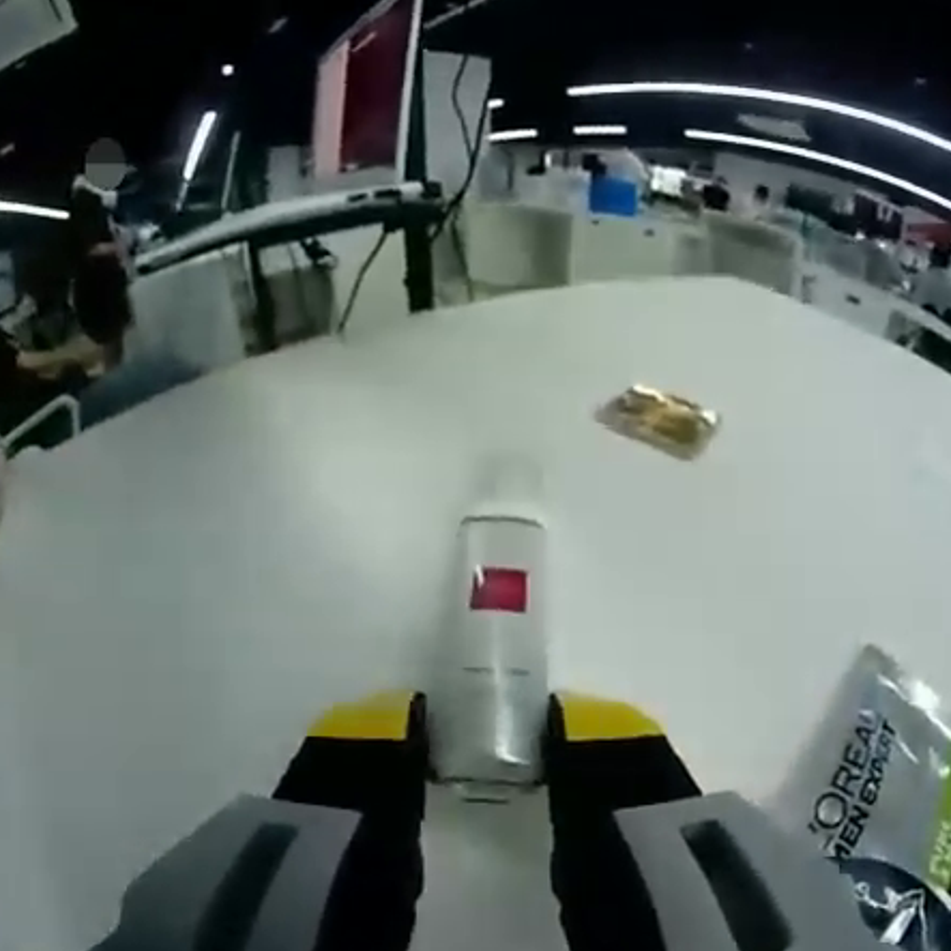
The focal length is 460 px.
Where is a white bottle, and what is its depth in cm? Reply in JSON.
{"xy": [499, 625], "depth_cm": 12.4}
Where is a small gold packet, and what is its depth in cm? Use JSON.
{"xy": [657, 419], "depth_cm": 25.5}
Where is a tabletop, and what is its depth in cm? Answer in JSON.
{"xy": [237, 539], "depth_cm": 17.8}
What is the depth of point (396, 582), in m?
0.163
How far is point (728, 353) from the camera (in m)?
0.373
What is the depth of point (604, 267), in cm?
233.7
